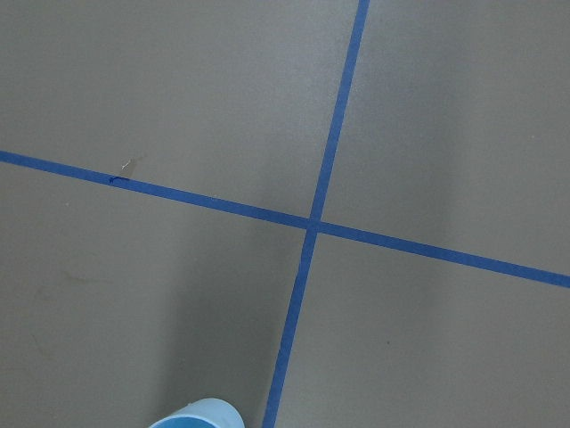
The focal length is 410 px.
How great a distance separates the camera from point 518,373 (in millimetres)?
347

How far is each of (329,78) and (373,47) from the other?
54 millimetres

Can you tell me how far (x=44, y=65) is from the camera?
408 millimetres

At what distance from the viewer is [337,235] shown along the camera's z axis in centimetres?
37.1

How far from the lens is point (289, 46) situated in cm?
40.4

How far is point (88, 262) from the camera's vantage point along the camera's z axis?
373 millimetres

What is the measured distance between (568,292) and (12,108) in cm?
54.5

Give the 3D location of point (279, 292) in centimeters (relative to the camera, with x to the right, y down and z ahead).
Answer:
(-0.5, 7.0, 36.4)

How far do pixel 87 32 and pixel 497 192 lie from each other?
426mm

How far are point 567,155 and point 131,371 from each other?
0.44 meters

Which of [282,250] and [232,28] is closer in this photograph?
[282,250]

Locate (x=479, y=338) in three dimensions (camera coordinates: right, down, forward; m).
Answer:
(0.167, 0.108, 0.353)

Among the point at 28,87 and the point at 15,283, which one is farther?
the point at 28,87

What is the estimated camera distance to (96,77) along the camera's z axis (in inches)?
15.90

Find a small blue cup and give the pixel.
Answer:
[198,415]

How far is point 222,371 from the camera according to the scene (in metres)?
0.35

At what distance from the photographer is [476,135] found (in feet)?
1.26

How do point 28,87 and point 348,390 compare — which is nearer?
point 348,390
